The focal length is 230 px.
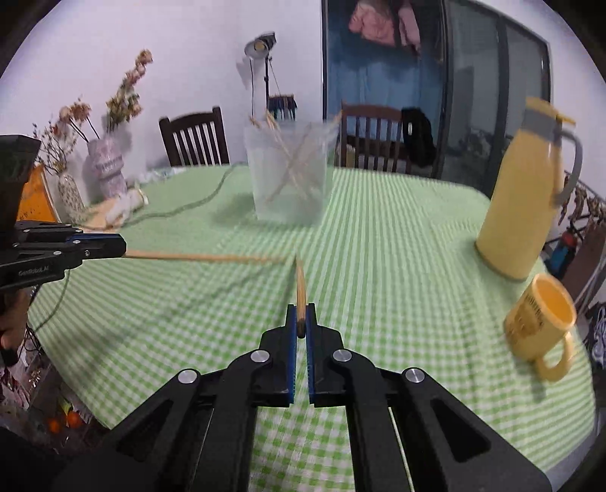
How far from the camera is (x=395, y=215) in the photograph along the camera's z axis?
451mm

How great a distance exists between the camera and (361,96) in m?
2.513

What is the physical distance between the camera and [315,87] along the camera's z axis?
156.8 centimetres

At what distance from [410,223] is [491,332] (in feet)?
0.883

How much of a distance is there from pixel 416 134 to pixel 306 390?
114.7 cm

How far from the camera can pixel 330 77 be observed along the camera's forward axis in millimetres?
2451

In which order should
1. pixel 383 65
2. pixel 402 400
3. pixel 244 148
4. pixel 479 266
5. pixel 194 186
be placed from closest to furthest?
1. pixel 402 400
2. pixel 479 266
3. pixel 194 186
4. pixel 244 148
5. pixel 383 65

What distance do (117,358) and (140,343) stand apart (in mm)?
41

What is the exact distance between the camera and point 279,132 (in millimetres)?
322

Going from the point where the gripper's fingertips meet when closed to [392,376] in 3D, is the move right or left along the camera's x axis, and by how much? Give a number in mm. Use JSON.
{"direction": "right", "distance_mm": 32}

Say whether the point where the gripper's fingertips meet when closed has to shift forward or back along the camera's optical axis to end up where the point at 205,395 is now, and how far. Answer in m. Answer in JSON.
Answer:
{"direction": "back", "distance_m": 0.066}

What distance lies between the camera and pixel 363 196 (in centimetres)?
52.5

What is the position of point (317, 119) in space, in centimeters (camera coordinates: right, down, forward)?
(13.9, -111.2, 174.6)

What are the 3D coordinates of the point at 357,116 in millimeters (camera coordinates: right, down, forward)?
(282, -672, 1006)

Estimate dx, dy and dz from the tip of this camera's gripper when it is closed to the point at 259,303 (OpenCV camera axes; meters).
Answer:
(-0.052, 0.029, 0.149)

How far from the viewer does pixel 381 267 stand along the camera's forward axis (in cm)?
32.5

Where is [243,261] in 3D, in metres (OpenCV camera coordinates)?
(-0.086, 0.017, 0.341)

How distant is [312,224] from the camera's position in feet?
1.375

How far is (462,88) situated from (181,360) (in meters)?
2.448

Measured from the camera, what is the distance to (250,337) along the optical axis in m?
0.239

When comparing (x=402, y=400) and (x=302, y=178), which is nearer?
(x=402, y=400)

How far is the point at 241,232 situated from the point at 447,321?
356 millimetres

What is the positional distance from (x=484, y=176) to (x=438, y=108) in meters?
1.222

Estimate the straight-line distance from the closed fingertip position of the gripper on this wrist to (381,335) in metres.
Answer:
0.149

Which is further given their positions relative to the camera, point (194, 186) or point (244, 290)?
point (194, 186)

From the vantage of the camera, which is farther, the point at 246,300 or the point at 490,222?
the point at 490,222

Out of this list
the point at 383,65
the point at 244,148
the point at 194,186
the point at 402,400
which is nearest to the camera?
the point at 402,400
